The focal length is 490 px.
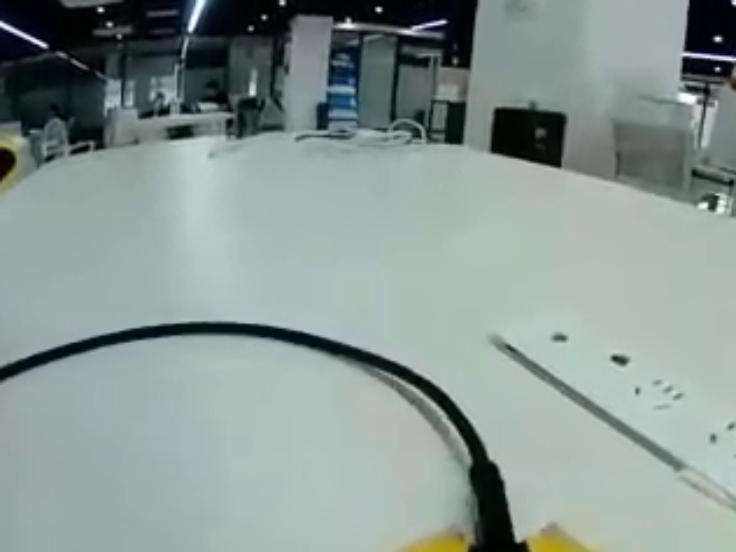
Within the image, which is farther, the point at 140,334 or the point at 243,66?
the point at 243,66

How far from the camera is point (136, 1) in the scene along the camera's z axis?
4.87 meters

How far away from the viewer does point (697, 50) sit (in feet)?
13.79

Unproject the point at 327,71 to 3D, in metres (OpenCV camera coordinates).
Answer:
(-0.660, -2.721, 6.217)

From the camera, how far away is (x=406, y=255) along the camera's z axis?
1.241ft

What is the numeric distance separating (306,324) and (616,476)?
171mm

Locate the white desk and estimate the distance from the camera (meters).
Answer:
(324,224), 0.460 meters

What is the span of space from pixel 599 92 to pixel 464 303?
2.59 meters

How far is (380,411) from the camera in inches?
7.51

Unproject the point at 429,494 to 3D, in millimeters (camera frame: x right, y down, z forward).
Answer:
(17, 70, 146)

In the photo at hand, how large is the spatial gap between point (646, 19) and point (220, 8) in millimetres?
5323

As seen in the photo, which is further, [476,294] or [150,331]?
[476,294]

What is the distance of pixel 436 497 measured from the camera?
145mm

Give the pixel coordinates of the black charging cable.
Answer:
(189,329)

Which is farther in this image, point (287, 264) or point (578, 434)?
point (287, 264)

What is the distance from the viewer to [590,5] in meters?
2.15

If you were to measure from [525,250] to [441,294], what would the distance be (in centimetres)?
13.1

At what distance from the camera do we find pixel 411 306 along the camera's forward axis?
0.941 feet

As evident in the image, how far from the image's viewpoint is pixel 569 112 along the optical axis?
93.48 inches
